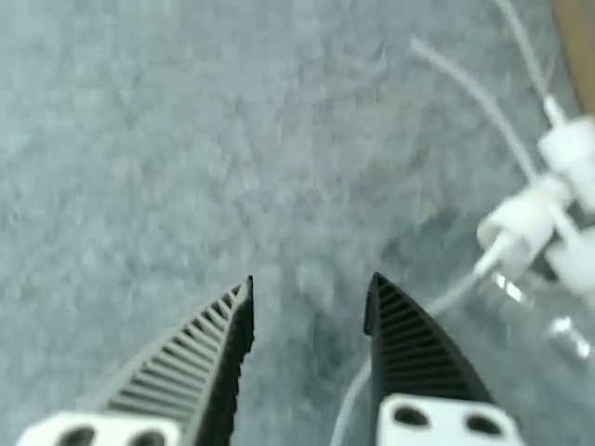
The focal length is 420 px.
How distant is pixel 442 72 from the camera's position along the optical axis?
19.7 cm

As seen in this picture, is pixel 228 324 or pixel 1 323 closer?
pixel 228 324

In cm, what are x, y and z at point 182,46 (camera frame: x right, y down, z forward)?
(-5.8, -9.2, 21.3)

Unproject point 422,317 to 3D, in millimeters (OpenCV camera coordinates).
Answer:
(31, 22, 105)

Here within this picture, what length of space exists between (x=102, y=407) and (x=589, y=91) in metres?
0.217

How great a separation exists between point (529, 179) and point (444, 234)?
0.142ft

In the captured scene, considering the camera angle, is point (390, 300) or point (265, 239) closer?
point (390, 300)

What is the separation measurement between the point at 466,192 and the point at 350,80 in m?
0.075

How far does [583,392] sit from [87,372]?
0.177 metres

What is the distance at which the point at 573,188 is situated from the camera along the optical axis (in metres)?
0.167

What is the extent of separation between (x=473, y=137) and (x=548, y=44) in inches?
2.65

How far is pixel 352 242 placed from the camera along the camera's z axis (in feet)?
0.555

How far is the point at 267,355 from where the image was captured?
0.155 metres

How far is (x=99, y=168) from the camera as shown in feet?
0.625

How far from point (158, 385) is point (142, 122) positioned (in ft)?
0.480

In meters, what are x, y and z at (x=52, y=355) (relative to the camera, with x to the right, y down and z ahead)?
(-0.094, 0.049, 0.162)

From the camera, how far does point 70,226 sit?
18.1 centimetres

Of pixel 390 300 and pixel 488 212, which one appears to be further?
pixel 488 212

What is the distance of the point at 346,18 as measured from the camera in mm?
214

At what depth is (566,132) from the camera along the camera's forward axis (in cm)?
17.1

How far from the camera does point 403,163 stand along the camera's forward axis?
0.181 meters
